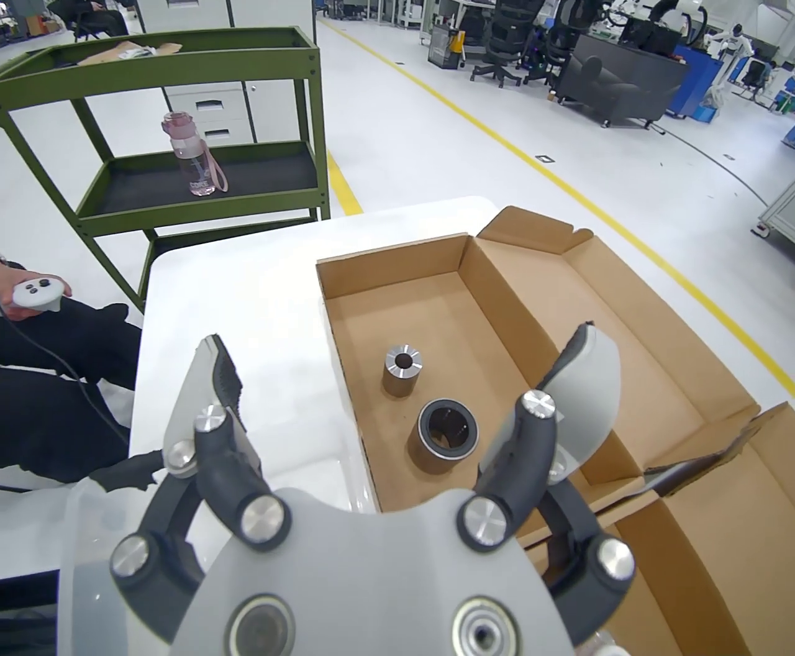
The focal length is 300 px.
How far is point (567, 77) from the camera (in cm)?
273.1
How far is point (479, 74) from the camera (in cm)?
327.4
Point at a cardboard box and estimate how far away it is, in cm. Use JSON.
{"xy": [398, 266], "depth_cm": 40.5}
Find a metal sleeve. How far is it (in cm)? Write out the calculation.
Position in the image: (404, 371)
Endpoints: (384, 363), (417, 377)
Size in the image = √((417 - 384)² + (377 - 363)²) = 36 px
Real size ≈ 3.5 cm
Depth = focal length × real size / size in the image = 300 × 3.5 / 36 = 29.2 cm
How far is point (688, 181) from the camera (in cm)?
205.3
